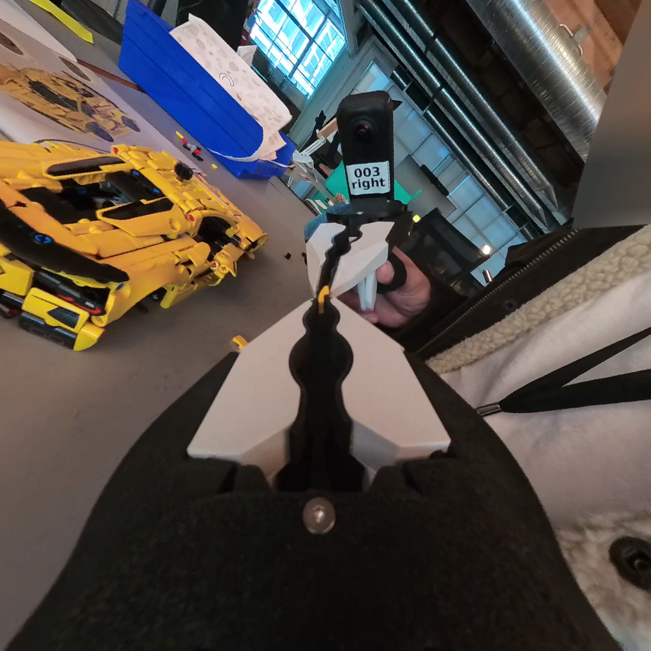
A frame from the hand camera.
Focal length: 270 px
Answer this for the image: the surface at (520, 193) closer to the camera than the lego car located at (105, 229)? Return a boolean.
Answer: False
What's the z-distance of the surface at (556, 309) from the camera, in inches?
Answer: 9.2 inches, roughly.
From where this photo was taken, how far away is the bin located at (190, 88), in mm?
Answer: Its depth is about 472 millimeters.
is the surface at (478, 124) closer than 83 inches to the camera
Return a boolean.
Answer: False
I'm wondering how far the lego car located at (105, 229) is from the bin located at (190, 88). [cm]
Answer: approx 48.8 centimeters
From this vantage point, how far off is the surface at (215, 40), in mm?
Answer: Maybe 547 millimeters.
